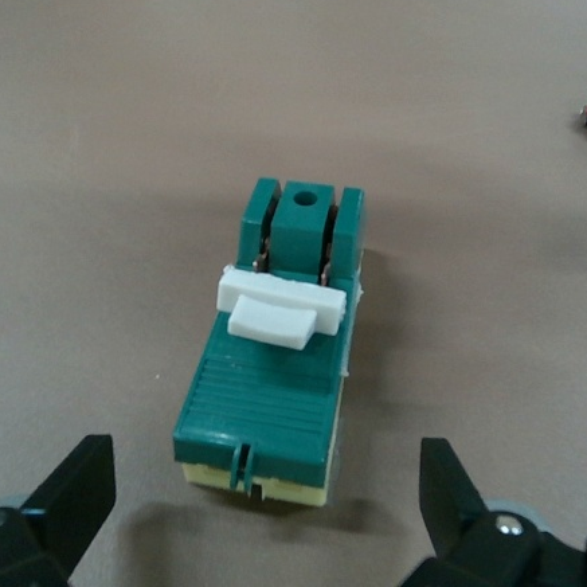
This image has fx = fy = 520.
Guess the length of the cream-white lever. Answer: Probably 4 centimetres.
